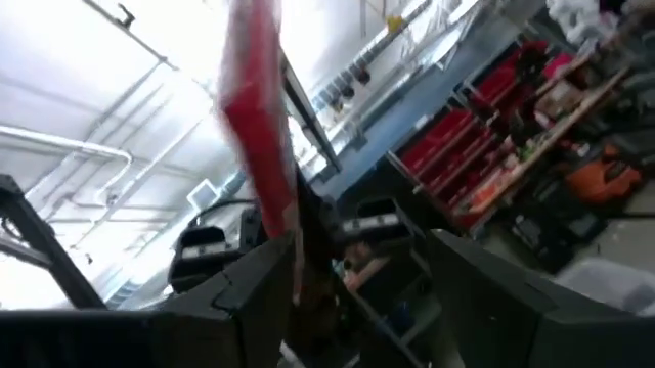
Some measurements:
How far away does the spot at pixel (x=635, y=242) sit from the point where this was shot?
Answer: 211 centimeters.
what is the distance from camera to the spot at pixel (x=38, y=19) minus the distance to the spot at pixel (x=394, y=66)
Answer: -265 centimeters.
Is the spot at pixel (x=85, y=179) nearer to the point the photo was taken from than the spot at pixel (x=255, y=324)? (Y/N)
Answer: N.
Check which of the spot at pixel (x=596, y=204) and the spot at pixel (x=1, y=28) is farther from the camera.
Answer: The spot at pixel (x=596, y=204).
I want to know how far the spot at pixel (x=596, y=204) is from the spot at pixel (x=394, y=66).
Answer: 279 centimeters.
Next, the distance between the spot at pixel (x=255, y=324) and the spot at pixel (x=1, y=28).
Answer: 244 centimeters.
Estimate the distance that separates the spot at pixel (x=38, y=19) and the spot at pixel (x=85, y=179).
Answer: 141 centimeters.
